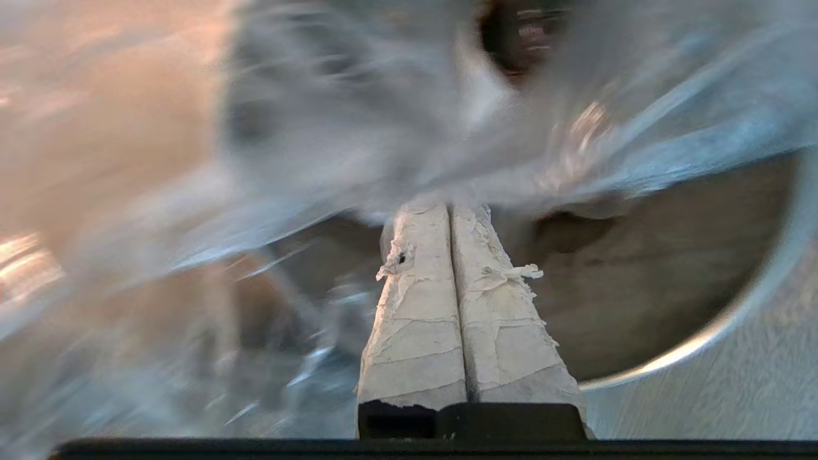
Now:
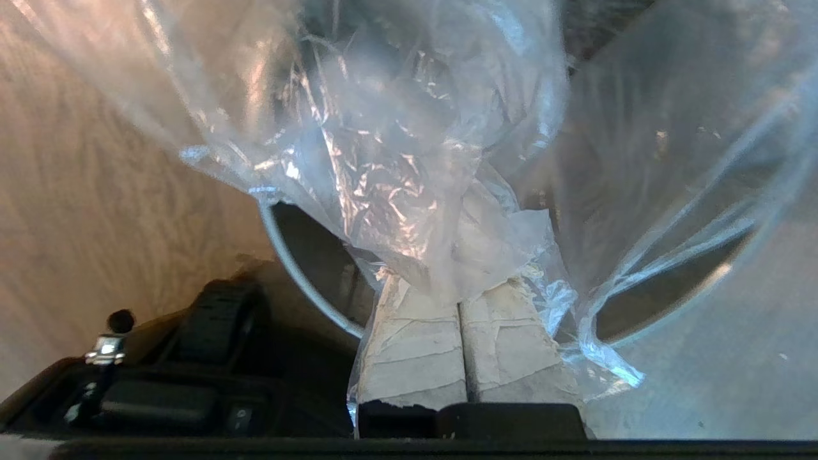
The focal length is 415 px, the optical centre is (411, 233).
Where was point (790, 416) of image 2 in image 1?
out of view
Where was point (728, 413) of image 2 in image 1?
out of view
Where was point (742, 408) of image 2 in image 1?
out of view
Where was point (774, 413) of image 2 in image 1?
out of view
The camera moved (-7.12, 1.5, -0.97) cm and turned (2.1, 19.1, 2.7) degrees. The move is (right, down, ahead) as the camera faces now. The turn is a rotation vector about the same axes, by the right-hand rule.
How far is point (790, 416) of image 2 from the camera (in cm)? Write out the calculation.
Same point in image 1: out of view, so can't triangulate
Depth ≈ 70.1 cm
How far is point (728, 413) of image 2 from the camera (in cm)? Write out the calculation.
Same point in image 1: out of view, so can't triangulate
Depth ≈ 70.1 cm
